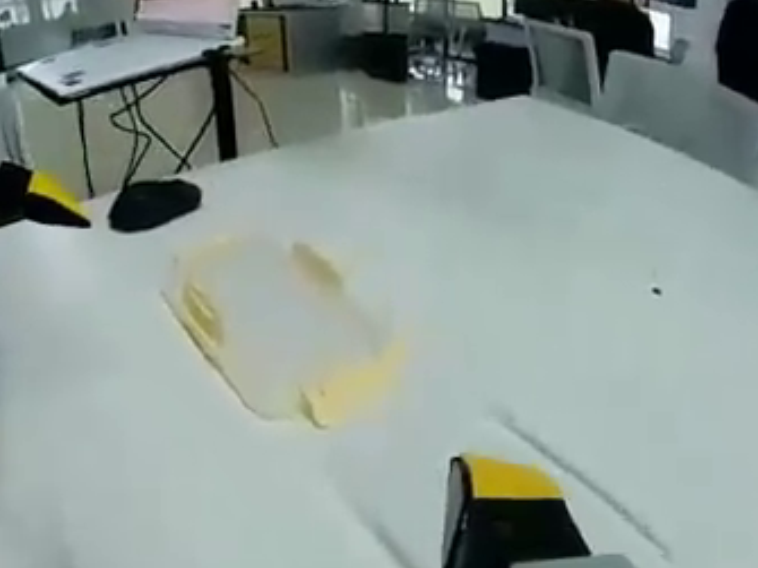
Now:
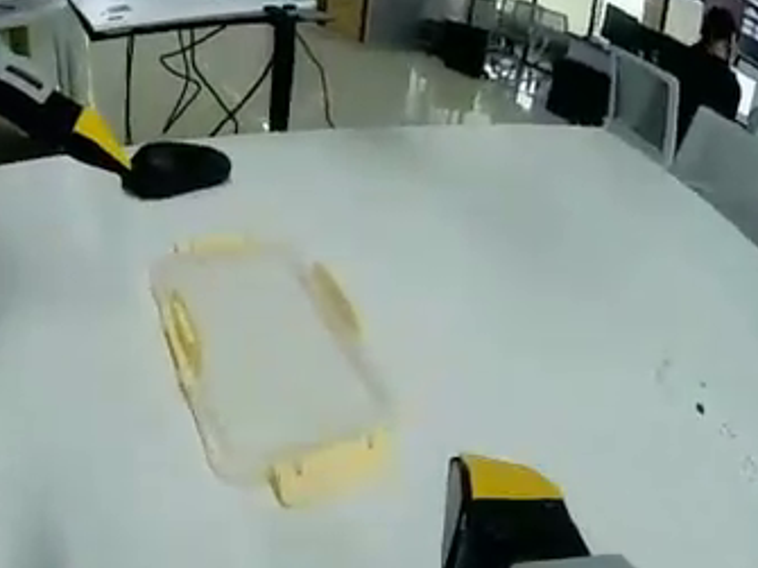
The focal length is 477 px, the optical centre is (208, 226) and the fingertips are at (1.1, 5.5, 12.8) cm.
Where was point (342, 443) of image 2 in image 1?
[352, 363]
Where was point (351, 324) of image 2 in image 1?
[335, 280]
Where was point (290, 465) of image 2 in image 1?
[315, 390]
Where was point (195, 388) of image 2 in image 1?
[221, 354]
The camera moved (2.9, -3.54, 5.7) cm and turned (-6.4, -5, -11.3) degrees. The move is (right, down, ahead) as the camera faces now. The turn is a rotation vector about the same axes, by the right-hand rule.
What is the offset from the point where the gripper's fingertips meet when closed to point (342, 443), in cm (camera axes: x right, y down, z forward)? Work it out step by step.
Match in image 1: (352, 363)
Lens distortion: too large to triangulate
Estimated depth ≈ 21.8 cm
Right of the camera ≈ 6.8 cm
Down from the camera ≈ 11.0 cm
From the fingertips = (right, down, depth) − fingertips = (6.8, 11.0, 21.8) − (1.1, 5.5, 12.8) = (5.7, 5.5, 9.0) cm
Is that point where the fingertips would close? no
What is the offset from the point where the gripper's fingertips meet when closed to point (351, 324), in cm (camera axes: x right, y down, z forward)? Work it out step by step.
Match in image 1: (335, 280)
Lens distortion: small
With the camera's turn undone = (335, 280) rotated by (6.4, 5, 11.3) degrees = (371, 256)
Parallax in y = 256 − 324 = -68 px
Pixels from centre = 256 − 226 = 30 px
Depth = (focal length × move down − pixels from centre × move ahead) ÷ parallax = (477 × (-3.54) − 30 × 5.7) ÷ (-68) = (-1688.58 − 171) ÷ (-68) = -1859.58 ÷ (-68) = 27.3 cm
Right of the camera ≈ 8.6 cm
Down from the camera ≈ 5.9 cm
From the fingertips = (right, down, depth) − fingertips = (8.6, 5.9, 27.3) − (1.1, 5.5, 12.8) = (7.5, 0.4, 14.5) cm
Is that point where the fingertips would close? no
